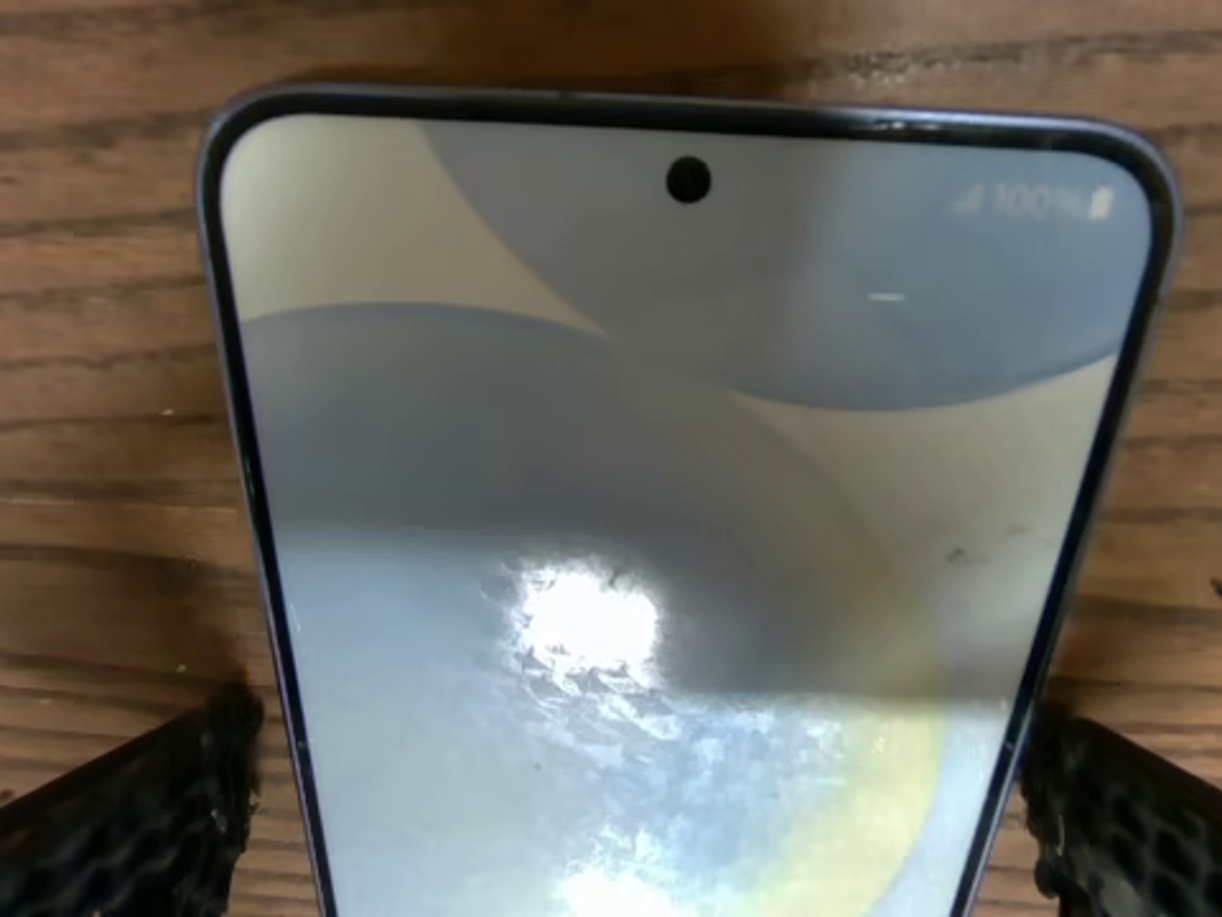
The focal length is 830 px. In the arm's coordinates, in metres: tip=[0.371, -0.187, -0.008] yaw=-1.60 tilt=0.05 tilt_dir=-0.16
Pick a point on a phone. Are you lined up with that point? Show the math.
Phone: pixel (681, 357)
Where the gripper would land: (638, 752)
Error right in the image ≈ 0.004 m
Error up in the image ≈ 0.050 m
Image right, in the arm's axes = (cos(yaw), sin(yaw)) = (cos(-1.60), sin(-1.60)) = (-0.029, -1.000)
Image up, in the arm's axes = (-sin(yaw), cos(yaw)) = (1.000, -0.029)
Move = error right × image right + error up × image up = 0.004 × (-0.029, -1.000) + 0.050 × (1.000, -0.029) = (0.050, -0.005) m
Goal = tip + move = (0.371, -0.187) + (0.050, -0.005) = (0.421, -0.192) m
Length of the move = √(0.050² + (-0.005)²) = 0.050 m
Lined up (within 0.02 m)? 0.050 ≥ 0.02, so no
